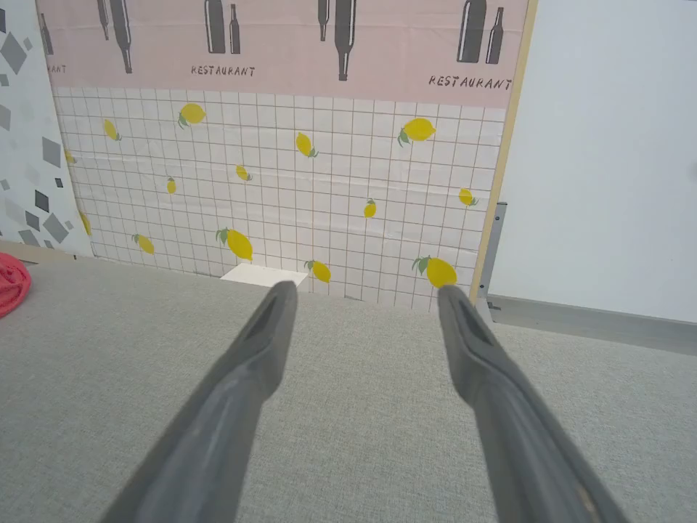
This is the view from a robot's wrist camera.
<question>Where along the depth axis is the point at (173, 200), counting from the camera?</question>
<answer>1070mm.</answer>
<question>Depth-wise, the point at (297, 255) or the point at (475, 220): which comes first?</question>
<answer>The point at (475, 220).</answer>
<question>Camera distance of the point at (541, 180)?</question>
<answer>940mm.</answer>
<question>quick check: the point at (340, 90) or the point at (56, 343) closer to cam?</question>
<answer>The point at (56, 343).</answer>
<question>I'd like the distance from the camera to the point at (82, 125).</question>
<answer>1043mm.</answer>
